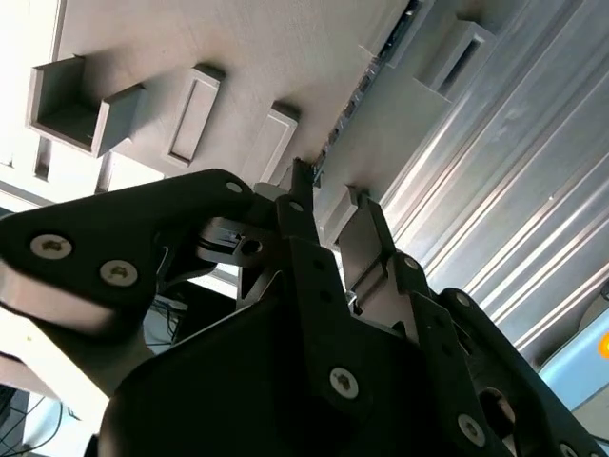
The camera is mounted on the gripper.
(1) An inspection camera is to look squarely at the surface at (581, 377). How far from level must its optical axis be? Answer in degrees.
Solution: 83
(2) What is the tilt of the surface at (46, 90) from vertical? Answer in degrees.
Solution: 5
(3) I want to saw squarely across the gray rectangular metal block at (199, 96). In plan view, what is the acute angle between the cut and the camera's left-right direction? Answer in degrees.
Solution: 27
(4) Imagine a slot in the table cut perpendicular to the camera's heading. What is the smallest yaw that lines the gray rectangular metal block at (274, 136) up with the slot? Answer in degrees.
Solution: 64
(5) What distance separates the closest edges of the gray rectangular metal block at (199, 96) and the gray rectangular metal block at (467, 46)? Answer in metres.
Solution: 0.105
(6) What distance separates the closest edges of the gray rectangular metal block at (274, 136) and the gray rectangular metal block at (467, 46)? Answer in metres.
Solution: 0.067
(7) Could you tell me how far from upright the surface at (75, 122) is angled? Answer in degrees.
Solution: 5
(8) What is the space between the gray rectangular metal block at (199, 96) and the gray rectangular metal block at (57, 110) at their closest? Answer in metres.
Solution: 0.022
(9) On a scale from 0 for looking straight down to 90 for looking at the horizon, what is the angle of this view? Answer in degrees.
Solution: 32
